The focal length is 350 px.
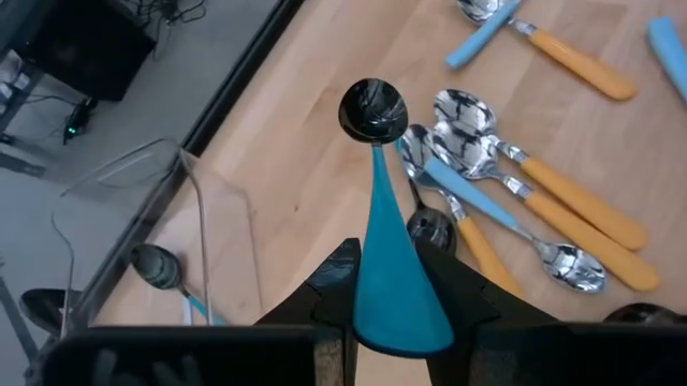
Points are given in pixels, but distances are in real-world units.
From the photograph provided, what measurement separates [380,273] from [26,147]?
314.0 centimetres

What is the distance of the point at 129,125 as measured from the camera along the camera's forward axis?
2.00 meters

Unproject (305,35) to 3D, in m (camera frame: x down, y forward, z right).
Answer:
(-0.203, 0.439, -0.052)

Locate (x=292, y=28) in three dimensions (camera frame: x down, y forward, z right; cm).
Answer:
(-22.0, 45.3, -7.1)

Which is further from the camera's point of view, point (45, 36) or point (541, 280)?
point (45, 36)

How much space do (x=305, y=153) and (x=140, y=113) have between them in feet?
6.68

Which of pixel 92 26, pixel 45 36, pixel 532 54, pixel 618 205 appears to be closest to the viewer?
pixel 618 205

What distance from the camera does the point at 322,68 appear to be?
411 millimetres

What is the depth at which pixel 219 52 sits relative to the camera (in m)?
1.89

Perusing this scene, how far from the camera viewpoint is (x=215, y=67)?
1.87 m

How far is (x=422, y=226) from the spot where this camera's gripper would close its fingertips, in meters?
0.19

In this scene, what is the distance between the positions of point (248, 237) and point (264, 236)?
0.02m

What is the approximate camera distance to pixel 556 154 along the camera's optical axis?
0.929 ft

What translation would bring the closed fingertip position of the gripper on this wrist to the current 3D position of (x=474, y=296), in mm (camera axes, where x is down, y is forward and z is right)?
(0, -42, 15)

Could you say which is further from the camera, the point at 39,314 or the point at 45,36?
the point at 45,36

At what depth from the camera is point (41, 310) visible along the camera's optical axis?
0.41m

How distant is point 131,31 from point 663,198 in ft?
8.38

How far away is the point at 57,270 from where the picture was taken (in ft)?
6.04

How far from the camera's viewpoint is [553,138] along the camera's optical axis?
288mm

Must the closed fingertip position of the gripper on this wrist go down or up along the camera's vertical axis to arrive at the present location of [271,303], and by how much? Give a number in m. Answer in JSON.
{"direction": "down", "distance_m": 0.087}

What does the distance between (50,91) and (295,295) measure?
9.987 feet

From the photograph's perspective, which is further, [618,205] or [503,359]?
[618,205]

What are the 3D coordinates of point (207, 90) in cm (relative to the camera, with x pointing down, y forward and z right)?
(-55.8, 182.7, -73.2)

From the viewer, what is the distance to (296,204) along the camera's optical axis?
14.36 inches

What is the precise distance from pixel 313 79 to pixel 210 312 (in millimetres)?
283

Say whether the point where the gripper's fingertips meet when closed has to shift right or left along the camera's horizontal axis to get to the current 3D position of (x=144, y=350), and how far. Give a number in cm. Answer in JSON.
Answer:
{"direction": "left", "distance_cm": 3.1}

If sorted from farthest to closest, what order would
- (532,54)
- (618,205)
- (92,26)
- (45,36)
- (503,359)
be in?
(92,26) → (45,36) → (532,54) → (618,205) → (503,359)
